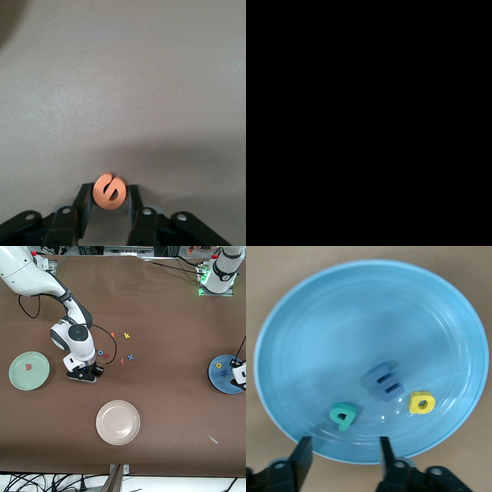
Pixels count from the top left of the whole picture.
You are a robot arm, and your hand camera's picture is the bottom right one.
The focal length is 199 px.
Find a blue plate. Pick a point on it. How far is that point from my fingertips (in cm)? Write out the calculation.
Where the fingertips would meet: pixel (345, 446), depth ≈ 16.4 cm
Blue plate: pixel (346, 323), depth ≈ 16.5 cm
Ahead = object depth − fingertip depth = 16.5 − 16.4 = 0.1 cm
Right of the fingertips ≈ 0.1 cm
Down from the fingertips ≈ -10.2 cm
Distance = √(ahead² + right² + down²) = √(0.1² + 0.1² + (-10.2)²) = 10.2 cm
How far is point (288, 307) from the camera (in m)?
0.148
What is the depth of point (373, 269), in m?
0.135
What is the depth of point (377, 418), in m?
0.210
